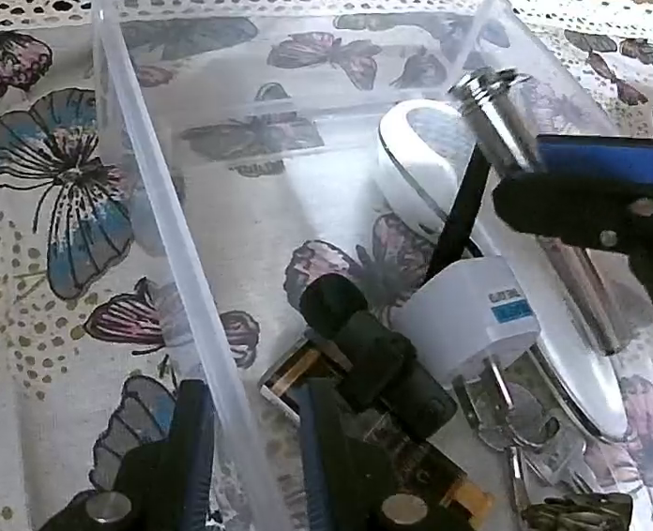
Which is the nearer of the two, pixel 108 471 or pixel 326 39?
pixel 108 471

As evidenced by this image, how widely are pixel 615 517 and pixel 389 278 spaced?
11.6 cm

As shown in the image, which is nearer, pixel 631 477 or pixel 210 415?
pixel 210 415

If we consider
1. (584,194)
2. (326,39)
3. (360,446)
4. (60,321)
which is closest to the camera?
(360,446)

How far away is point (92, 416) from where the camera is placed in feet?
0.518

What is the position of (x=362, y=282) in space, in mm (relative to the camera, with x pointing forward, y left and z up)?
(207, -13, -6)

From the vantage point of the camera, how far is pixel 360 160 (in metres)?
0.243

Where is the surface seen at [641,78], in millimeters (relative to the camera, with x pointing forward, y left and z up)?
(366, -237, 135)

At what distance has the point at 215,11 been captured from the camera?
0.171m

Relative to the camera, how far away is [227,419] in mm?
97

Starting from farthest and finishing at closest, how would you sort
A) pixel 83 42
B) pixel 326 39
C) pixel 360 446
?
pixel 83 42 → pixel 326 39 → pixel 360 446

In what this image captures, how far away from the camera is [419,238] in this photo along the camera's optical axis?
0.225m

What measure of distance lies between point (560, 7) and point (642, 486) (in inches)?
12.92

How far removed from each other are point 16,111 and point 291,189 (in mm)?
121

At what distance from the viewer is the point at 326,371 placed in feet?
0.558

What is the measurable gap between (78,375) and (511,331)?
13.1cm

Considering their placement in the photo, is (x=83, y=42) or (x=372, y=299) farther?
(x=83, y=42)

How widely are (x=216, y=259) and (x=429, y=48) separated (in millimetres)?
122

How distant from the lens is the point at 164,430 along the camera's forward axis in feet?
0.529

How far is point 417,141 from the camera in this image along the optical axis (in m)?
0.206

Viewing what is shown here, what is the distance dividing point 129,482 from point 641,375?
212 mm

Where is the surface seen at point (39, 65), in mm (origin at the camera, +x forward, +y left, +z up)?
(219, 124, 88)

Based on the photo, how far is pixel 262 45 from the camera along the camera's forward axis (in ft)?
0.633
